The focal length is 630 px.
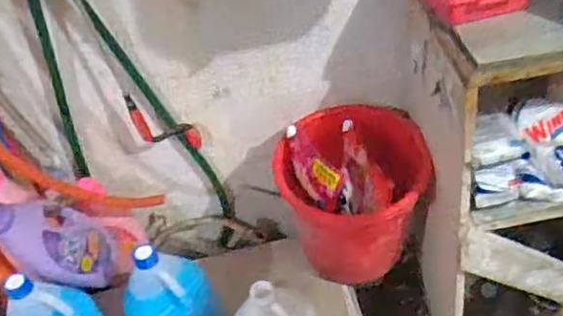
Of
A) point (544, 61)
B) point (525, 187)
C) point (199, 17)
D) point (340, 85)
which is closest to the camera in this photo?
point (544, 61)

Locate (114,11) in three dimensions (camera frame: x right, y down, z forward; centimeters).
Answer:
(-27.8, -24.5, 112.1)

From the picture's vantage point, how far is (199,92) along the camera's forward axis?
1.24 m

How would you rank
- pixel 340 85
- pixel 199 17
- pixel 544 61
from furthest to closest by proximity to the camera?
1. pixel 340 85
2. pixel 199 17
3. pixel 544 61

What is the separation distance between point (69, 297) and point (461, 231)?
0.69m

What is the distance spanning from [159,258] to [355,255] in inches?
14.59

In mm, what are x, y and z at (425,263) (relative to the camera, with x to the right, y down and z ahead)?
(338, 246, 1445)

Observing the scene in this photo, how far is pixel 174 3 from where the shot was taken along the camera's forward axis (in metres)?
1.14

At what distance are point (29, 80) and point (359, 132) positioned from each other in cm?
60.8

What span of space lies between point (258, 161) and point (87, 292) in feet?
1.43

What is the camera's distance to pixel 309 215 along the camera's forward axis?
1225 mm

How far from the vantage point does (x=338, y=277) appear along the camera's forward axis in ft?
4.26

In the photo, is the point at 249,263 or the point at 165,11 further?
the point at 249,263

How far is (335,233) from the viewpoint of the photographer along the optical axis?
3.997 ft

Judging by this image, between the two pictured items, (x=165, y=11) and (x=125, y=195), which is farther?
(x=125, y=195)

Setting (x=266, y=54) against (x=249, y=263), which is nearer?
(x=266, y=54)

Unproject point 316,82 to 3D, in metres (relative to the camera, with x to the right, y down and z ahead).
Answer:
(0.073, -0.150, 1.272)

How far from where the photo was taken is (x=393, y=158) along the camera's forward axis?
1.23m

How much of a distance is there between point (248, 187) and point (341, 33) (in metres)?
0.42

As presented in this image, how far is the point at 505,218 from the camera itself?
1.09 meters

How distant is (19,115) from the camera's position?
47.18 inches

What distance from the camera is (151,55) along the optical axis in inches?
46.60

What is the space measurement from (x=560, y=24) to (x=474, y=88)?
168 millimetres
